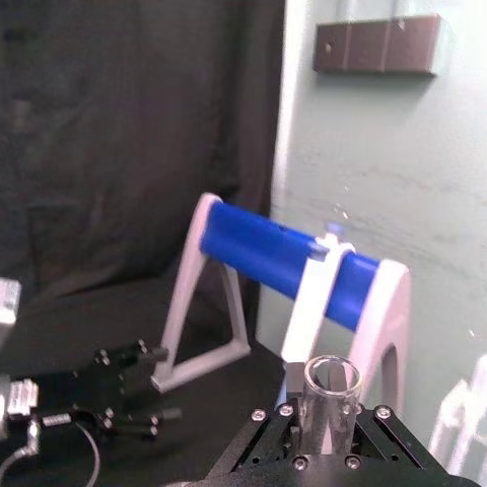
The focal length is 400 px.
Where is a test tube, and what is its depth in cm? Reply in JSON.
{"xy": [333, 380], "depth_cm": 13.2}
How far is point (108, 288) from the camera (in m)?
0.827
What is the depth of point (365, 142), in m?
0.815
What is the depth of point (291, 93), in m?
0.924
